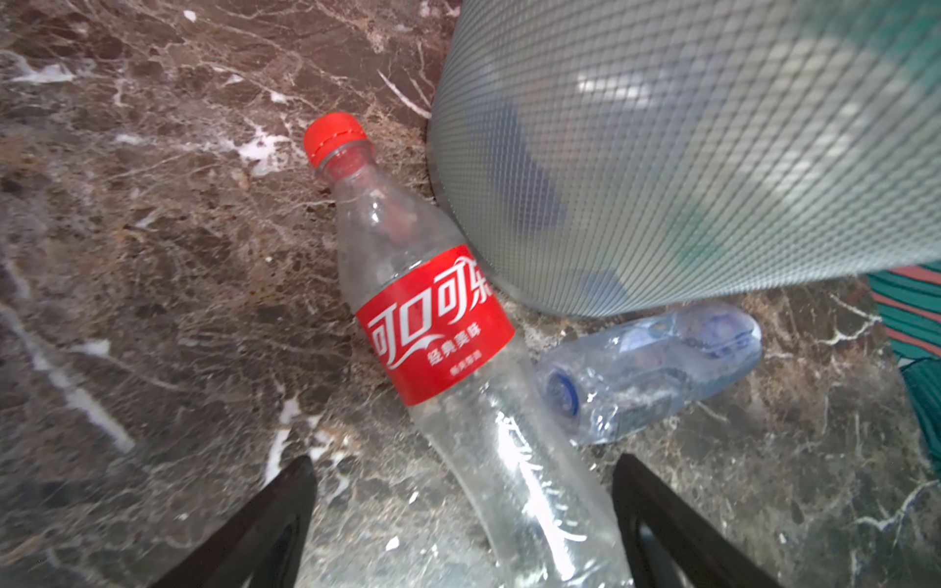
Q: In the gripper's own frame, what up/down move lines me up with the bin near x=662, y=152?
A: It's 7.6cm up in the gripper's frame.
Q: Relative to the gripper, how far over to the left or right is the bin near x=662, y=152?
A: It comes to 6.4cm right.
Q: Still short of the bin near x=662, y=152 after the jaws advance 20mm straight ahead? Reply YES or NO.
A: YES
